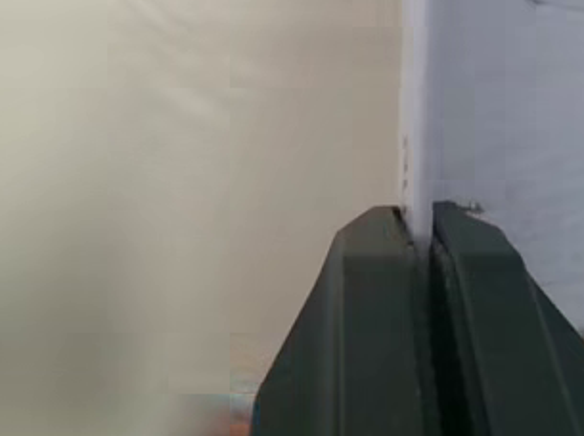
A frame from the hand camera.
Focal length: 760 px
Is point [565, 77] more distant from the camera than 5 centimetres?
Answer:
yes
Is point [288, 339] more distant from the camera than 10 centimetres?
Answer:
no
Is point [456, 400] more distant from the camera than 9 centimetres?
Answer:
no
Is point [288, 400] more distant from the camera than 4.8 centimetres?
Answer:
yes
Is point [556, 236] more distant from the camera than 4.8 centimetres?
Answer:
yes
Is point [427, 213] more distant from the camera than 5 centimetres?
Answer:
yes
